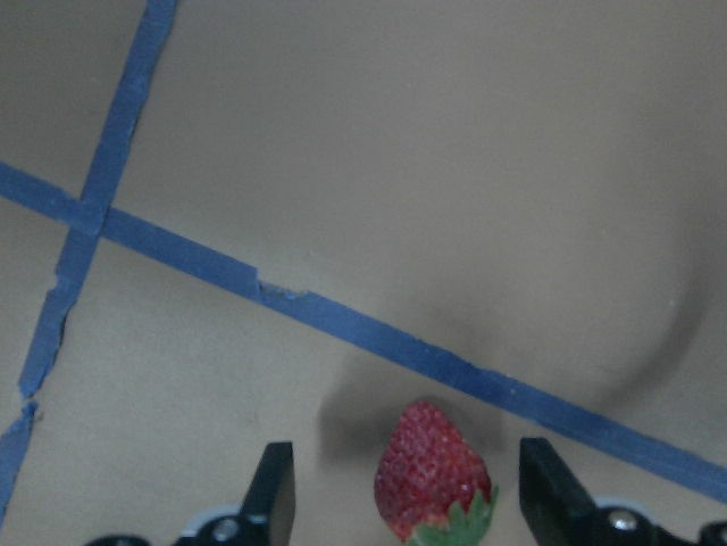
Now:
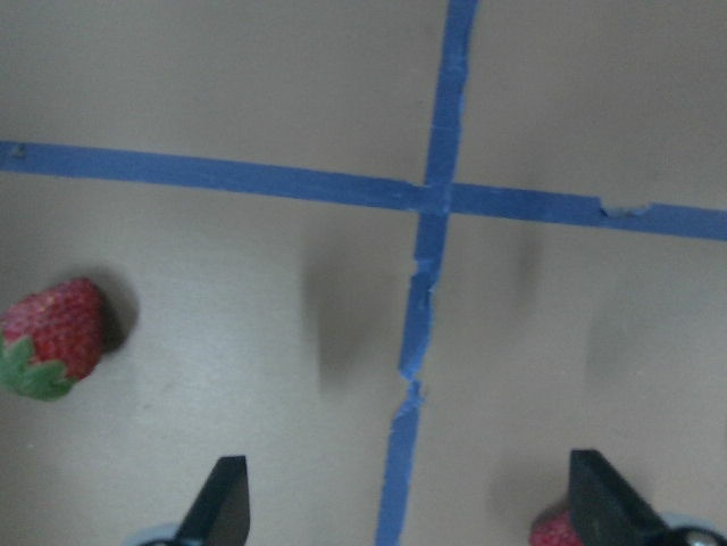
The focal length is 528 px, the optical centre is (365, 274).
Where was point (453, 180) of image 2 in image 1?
[110, 203]
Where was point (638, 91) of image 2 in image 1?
[321, 166]
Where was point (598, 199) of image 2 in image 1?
[254, 270]
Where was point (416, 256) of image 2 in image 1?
[57, 271]
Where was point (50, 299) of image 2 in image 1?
out of view
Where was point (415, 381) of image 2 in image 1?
[31, 401]
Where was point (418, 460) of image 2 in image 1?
[20, 482]
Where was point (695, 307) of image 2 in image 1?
[336, 413]
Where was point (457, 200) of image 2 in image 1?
[110, 225]
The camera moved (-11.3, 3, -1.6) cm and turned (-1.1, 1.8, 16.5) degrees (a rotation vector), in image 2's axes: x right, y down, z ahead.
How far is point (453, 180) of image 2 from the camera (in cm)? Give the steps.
Match in image 1: (110, 203)
Lens distortion: small
Corrected for the turn = (110, 203) rotated by (1.1, -1.8, -16.5) degrees = (78, 271)
Shift in x = 78 − 453 = -375 px
Pixels from centre = 78 − 365 = -287 px
Depth = (focal length × move right − pixels from centre × move ahead) / shift = (528 × (-11.3) − (-287) × (-1.6)) / (-375) = (-5966.4 − 459.2) / (-375) = -6425.6 / (-375) = 17.1 cm
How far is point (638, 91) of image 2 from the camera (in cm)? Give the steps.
Match in image 1: (321, 166)
Lens distortion: small
Corrected for the turn = (321, 166) rotated by (1.1, -1.8, -16.5) degrees = (274, 175)
Shift in x = 274 − 638 = -364 px
Pixels from centre = 274 − 365 = -91 px
Depth = (focal length × move right − pixels from centre × move ahead) / shift = (528 × (-11.3) − (-91) × (-1.6)) / (-364) = (-5966.4 − 145.6) / (-364) = -6112 / (-364) = 16.8 cm
